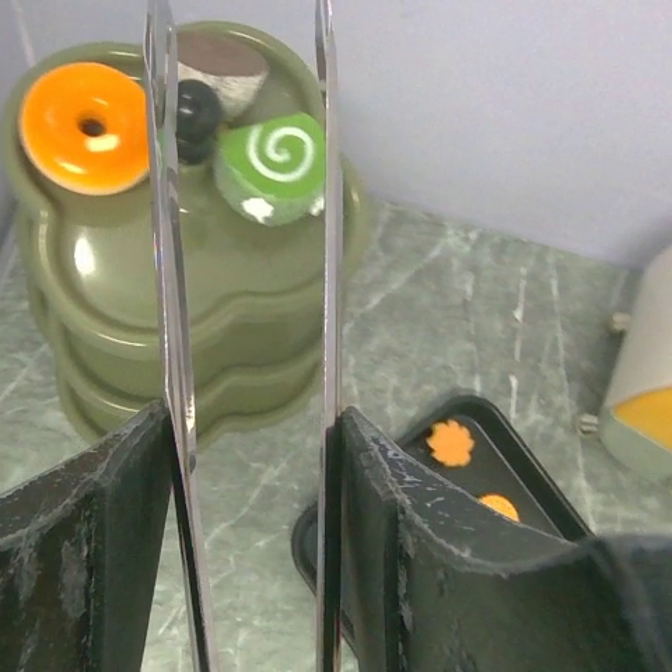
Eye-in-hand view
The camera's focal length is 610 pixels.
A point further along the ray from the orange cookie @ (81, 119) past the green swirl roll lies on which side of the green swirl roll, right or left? right
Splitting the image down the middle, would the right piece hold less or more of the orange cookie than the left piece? less
